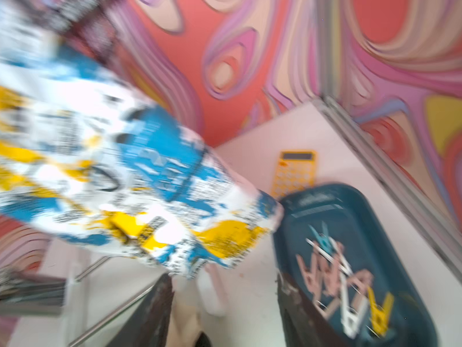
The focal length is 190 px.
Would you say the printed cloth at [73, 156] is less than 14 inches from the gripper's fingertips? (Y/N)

Y

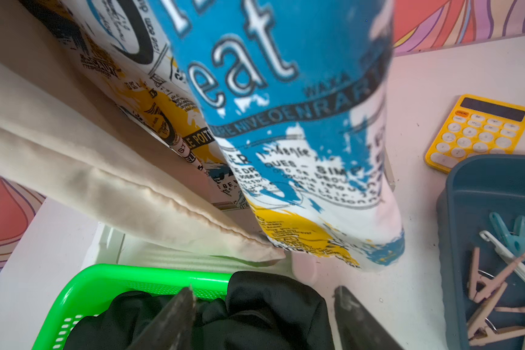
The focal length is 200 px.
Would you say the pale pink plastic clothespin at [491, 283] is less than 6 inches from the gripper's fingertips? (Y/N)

N

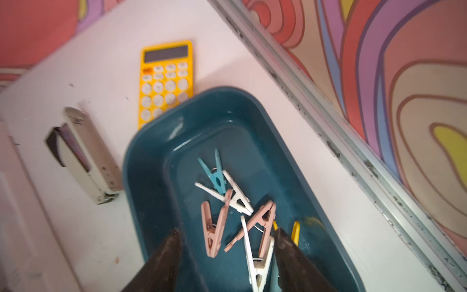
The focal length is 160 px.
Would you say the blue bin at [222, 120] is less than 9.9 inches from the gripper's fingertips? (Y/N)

Y

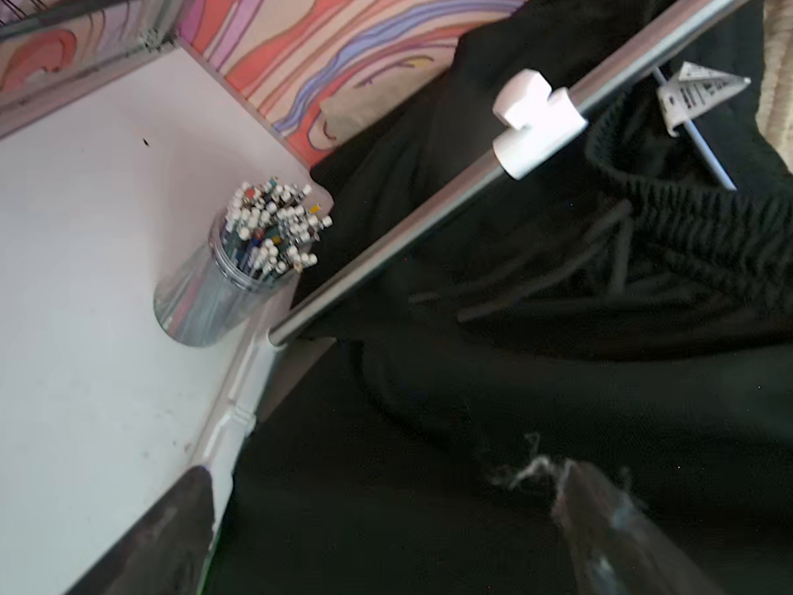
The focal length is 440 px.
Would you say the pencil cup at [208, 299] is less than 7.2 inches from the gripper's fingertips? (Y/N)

N

